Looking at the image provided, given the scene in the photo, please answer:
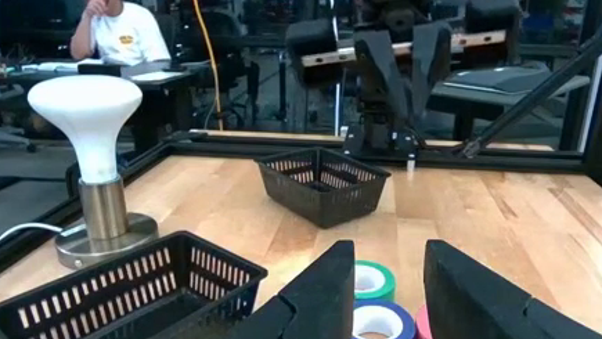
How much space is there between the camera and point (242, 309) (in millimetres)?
338

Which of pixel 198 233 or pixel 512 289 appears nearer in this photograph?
pixel 512 289

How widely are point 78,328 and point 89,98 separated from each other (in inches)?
7.82

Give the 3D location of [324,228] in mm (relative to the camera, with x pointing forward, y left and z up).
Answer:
(541, -29, -72)

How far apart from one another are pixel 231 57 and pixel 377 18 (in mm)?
3279

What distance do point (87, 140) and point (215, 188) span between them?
244mm

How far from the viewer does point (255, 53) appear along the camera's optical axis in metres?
3.488

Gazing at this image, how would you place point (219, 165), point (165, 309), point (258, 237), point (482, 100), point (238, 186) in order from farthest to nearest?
1. point (482, 100)
2. point (219, 165)
3. point (238, 186)
4. point (258, 237)
5. point (165, 309)

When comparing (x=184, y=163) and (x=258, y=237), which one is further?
(x=184, y=163)

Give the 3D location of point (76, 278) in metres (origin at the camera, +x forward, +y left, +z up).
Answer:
(0.351, 0.168, -0.083)

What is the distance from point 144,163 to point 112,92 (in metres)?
0.324

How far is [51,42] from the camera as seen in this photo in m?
3.534

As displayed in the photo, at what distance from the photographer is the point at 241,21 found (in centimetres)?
349.6

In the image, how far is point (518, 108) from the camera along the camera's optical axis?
711 mm

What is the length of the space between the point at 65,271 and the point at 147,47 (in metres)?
2.053

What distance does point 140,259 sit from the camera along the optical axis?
0.387 meters

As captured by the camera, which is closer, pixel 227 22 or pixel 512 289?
pixel 512 289

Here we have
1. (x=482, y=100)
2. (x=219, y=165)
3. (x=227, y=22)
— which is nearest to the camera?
(x=219, y=165)

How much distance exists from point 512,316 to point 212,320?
0.285 m

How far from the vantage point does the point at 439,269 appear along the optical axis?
0.087 m

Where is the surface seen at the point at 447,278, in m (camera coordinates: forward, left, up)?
(0.083, -0.028, -0.021)

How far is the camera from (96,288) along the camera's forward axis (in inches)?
14.17

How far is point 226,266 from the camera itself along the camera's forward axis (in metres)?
0.379
